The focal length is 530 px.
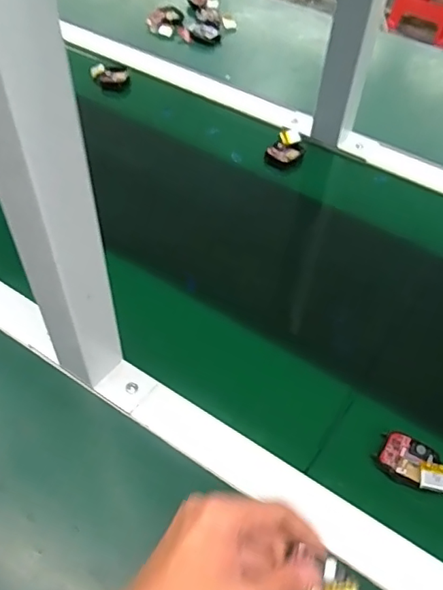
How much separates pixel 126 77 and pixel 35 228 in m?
0.522

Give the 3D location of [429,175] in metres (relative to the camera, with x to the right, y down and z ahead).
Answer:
(0.249, -0.139, 0.668)

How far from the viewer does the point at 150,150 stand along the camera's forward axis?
1.996ft

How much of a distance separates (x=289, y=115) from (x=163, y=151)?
0.639 ft

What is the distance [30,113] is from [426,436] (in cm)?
35.8

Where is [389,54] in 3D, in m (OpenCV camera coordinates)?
(0.248, -0.349, 0.848)

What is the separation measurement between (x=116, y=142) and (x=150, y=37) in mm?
377

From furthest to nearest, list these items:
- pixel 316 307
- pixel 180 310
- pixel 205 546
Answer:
pixel 316 307, pixel 180 310, pixel 205 546

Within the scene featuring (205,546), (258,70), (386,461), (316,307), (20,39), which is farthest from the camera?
(316,307)

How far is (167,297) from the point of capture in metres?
0.549

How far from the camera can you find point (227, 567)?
27.6 centimetres

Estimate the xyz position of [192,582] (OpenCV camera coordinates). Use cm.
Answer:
(-1.5, 15.7, 26.7)

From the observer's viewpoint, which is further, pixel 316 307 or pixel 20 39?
pixel 316 307

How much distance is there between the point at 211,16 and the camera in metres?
0.894

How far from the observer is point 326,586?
30.8cm

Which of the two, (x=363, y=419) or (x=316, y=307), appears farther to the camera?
(x=316, y=307)

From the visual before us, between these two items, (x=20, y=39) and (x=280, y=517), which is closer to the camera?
(x=20, y=39)

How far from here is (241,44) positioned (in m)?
0.872

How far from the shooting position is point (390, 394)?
3.972ft

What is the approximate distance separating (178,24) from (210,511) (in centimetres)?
81.0

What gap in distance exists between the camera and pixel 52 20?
257 mm

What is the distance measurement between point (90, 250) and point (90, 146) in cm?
25.1

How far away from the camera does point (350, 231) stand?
99.7 centimetres
